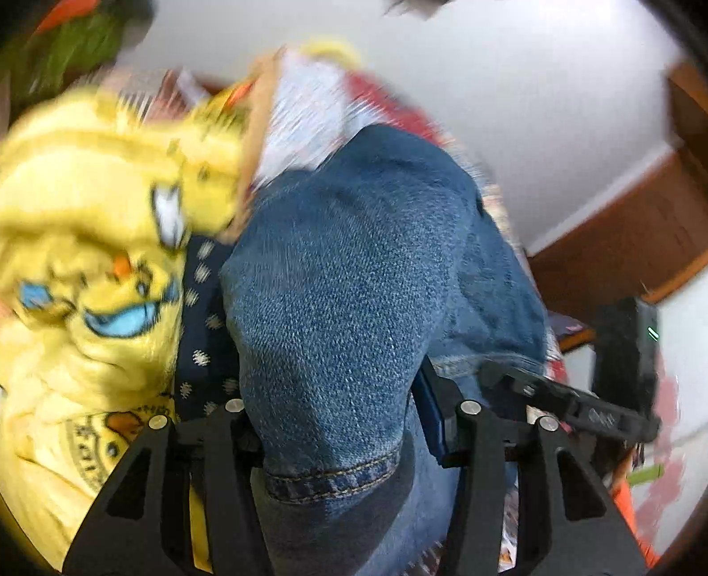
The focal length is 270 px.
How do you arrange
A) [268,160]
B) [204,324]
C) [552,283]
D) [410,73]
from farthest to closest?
[552,283]
[410,73]
[268,160]
[204,324]

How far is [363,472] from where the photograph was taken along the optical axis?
68 mm

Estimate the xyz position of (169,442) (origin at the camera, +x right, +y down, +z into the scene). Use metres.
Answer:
(-0.054, 0.045, 0.057)

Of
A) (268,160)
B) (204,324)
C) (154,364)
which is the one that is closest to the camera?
(154,364)

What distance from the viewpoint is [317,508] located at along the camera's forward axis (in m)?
0.063

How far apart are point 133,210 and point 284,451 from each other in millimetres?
172

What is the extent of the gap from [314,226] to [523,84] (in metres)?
1.454

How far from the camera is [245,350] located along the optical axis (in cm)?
7.8

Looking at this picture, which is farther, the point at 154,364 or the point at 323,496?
the point at 154,364

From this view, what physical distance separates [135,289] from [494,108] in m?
1.492

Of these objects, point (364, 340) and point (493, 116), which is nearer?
point (364, 340)

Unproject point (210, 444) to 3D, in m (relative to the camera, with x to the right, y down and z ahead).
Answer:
(-0.040, 0.044, 0.060)

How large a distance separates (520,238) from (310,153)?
2.291 meters

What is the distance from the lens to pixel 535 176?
1377 millimetres

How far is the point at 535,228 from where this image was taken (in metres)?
1.866

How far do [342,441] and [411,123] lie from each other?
52.1 centimetres

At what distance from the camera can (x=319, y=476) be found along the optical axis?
6.4cm

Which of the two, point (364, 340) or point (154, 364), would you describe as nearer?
point (364, 340)

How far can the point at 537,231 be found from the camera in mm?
1900

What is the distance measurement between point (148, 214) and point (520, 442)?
0.226 m

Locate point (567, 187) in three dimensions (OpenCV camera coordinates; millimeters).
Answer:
(1521, -715, 1412)

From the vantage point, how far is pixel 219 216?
0.779ft

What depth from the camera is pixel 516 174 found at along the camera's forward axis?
1390 mm
